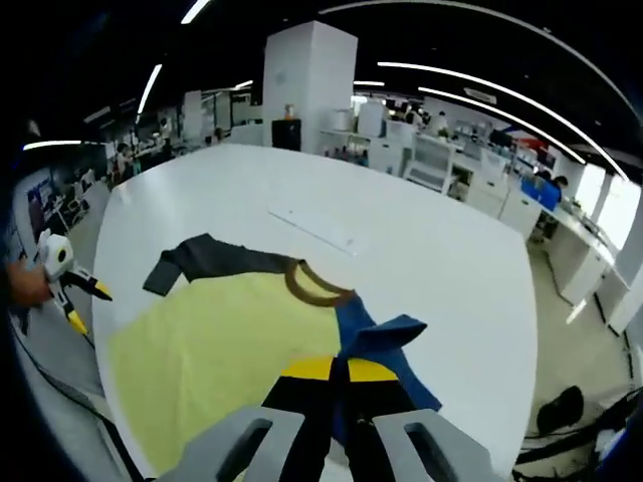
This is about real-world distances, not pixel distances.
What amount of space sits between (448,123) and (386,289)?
5971 millimetres

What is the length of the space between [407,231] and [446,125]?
5.46m

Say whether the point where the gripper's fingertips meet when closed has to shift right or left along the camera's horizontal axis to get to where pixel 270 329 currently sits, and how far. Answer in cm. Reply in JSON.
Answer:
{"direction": "left", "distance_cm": 9.4}

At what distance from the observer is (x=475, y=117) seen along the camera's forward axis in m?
3.67

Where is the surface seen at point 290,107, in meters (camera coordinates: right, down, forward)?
(-0.555, -2.052, 2.396)

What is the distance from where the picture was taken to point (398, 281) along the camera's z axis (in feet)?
1.25

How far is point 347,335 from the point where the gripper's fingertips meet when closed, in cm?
16.6

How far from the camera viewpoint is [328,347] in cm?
26.5

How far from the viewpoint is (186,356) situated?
0.743 ft

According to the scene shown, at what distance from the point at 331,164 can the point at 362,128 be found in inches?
66.66

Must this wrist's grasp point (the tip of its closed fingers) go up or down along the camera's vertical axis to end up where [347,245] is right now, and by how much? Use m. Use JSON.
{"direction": "up", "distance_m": 0.078}

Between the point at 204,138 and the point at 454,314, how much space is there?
20.119 ft

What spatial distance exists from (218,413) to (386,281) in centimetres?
34.4

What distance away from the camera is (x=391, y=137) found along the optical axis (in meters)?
2.01

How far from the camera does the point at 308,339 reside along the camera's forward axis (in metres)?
0.27

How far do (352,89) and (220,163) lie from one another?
3168mm

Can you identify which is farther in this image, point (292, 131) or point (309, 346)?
point (292, 131)

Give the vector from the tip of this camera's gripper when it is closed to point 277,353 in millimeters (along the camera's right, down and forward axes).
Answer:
(-80, 70, 121)

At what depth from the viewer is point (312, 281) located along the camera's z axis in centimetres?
36.8

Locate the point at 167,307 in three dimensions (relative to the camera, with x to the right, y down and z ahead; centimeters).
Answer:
(-28.6, 9.0, 28.4)

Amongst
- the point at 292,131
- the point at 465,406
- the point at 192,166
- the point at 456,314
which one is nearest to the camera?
the point at 465,406

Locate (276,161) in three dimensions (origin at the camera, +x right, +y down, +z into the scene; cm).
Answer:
(-27.8, -48.7, 99.3)

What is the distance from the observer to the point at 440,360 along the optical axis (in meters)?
0.25

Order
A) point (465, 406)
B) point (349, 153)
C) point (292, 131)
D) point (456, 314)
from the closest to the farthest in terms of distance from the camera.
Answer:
1. point (465, 406)
2. point (456, 314)
3. point (292, 131)
4. point (349, 153)

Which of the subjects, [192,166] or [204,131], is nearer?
[192,166]

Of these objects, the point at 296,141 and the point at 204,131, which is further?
the point at 204,131

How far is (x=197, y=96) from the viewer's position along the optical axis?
3.52 m
